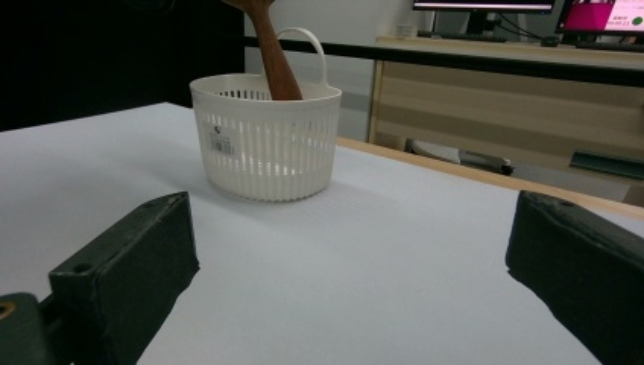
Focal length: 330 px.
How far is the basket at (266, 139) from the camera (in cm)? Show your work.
True size ≈ 13.7 cm
Opposite edges: (198, 129), (339, 105)
Size in the image = √((339 − 198)² + (129 − 105)²) = 143 px
Depth = focal length × true size / size in the image = 330 × 13.7 / 143 = 31.6 cm
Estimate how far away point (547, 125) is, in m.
1.208
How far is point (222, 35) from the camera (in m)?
1.331
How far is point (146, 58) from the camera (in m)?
1.053
